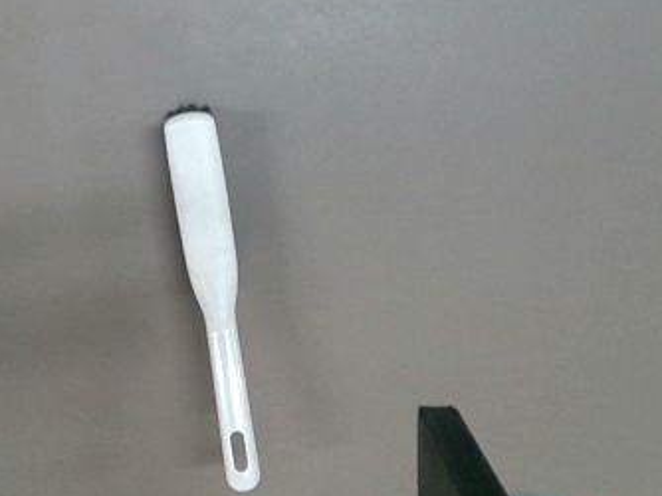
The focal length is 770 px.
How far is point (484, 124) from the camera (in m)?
0.620
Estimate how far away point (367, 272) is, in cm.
62.8
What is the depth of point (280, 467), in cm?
63.9
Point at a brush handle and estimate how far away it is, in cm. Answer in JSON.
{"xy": [222, 342], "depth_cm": 58.6}
